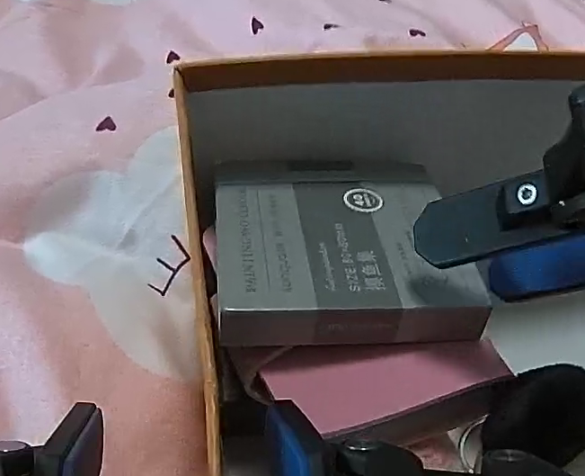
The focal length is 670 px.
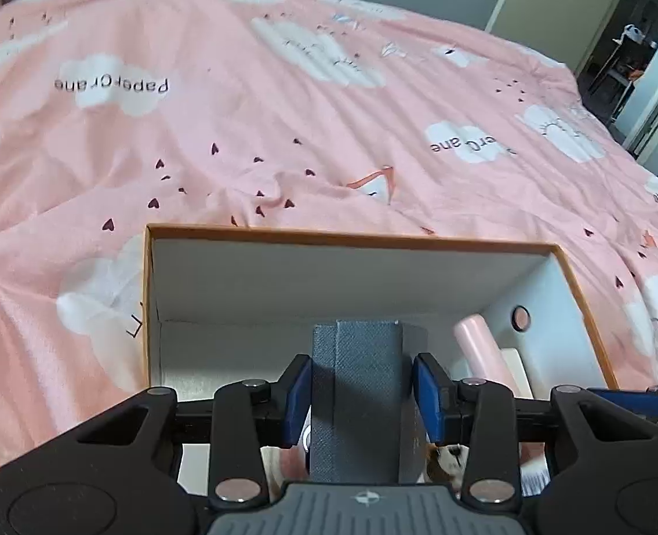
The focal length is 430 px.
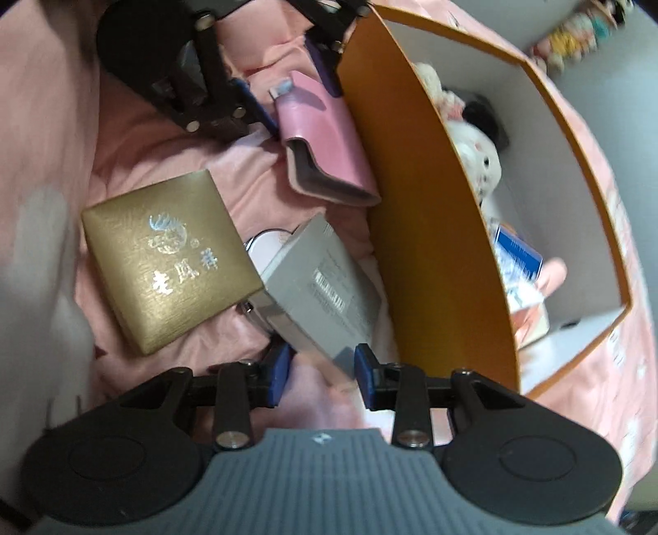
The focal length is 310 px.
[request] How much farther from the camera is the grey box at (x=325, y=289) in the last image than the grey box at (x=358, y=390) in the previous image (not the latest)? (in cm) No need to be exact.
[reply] 4
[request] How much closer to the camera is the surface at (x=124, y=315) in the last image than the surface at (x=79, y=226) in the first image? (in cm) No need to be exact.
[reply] 20
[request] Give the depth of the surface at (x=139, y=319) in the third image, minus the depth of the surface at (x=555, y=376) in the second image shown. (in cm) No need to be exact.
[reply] -22
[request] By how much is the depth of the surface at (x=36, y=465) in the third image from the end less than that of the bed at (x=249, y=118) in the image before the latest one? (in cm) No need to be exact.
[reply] 40
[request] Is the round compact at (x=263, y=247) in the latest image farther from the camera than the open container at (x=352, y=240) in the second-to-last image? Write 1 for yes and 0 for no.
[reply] 0
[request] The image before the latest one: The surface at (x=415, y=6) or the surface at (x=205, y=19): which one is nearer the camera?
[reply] surface at (x=205, y=19)
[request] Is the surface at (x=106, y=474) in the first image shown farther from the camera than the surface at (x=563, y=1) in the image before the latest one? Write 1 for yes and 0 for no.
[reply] 0
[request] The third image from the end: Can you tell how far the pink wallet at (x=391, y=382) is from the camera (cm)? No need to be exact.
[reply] 19
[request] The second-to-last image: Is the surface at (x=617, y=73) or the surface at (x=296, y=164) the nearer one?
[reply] surface at (x=296, y=164)
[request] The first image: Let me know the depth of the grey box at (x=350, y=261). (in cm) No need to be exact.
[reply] 21
